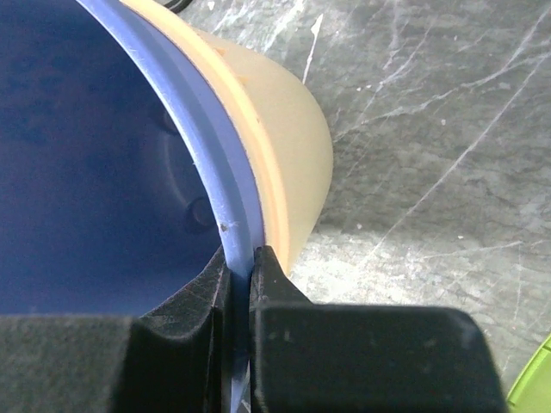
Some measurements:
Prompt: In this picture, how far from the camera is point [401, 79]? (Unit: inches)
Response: 14.6 in

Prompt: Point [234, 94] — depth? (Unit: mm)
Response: 123 mm

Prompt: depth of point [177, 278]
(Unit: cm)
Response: 28.0 cm

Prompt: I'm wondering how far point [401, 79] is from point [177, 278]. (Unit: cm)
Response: 28.3 cm

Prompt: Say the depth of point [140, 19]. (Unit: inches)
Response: 4.2 in

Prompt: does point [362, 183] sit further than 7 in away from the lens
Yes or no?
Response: Yes

